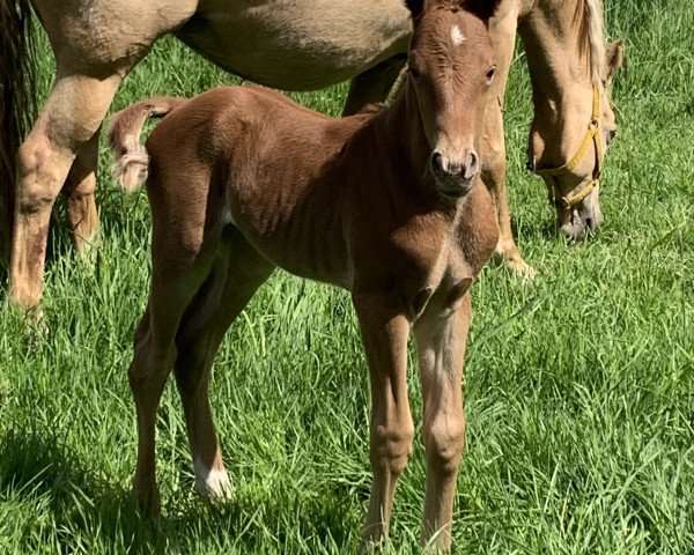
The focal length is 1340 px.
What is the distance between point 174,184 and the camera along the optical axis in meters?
3.64

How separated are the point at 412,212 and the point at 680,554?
103cm

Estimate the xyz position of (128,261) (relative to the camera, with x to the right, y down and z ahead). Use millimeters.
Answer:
(-798, -57, 4898)

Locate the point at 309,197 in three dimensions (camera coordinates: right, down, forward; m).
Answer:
(-0.10, -0.21, 3.49)

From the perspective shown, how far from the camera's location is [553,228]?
21.8 feet

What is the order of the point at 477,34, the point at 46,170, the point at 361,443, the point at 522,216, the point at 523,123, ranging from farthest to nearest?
the point at 523,123 > the point at 522,216 > the point at 46,170 > the point at 361,443 > the point at 477,34

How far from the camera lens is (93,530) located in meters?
3.33

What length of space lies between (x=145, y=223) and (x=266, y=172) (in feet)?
6.62

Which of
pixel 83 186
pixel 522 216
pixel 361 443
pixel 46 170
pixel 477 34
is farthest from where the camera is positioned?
pixel 522 216

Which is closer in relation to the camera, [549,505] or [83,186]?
[549,505]

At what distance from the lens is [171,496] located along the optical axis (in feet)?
12.3

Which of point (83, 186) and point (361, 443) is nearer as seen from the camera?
point (361, 443)

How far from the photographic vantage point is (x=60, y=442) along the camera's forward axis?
378cm

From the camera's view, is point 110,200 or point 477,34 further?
point 110,200

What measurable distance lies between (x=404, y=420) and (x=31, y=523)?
1003 mm

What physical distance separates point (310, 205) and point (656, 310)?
176cm

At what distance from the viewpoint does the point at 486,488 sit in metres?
3.49

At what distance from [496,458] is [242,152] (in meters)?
1.07

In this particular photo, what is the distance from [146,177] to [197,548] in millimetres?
1065

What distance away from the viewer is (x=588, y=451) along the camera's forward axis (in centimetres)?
352

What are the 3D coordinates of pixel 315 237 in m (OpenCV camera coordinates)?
(-0.08, -0.10, 3.44)

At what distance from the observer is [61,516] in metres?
3.46

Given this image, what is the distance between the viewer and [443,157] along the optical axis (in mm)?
2795
